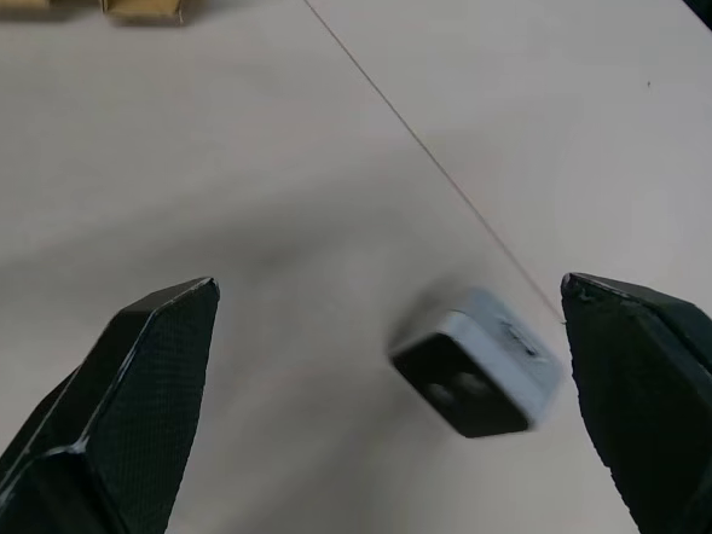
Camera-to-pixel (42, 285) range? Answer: 5.3 inches
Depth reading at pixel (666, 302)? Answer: 3.0 inches
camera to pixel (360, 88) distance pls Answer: 9.1 inches
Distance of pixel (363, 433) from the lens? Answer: 6.1 inches
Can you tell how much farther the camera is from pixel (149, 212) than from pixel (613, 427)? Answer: 3.0 inches
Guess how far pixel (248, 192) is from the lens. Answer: 7.0 inches
